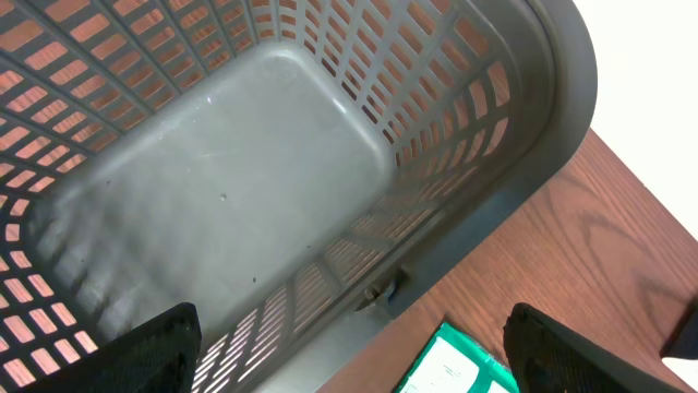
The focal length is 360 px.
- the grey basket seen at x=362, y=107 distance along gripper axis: 36.1 centimeters
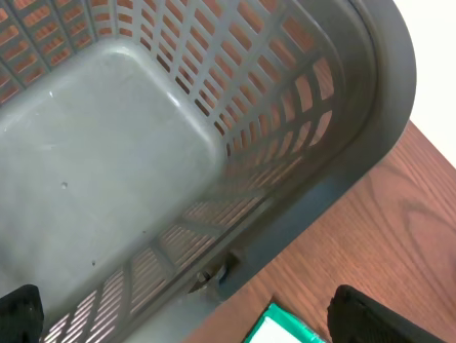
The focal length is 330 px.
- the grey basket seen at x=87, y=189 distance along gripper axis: 29.1 centimeters
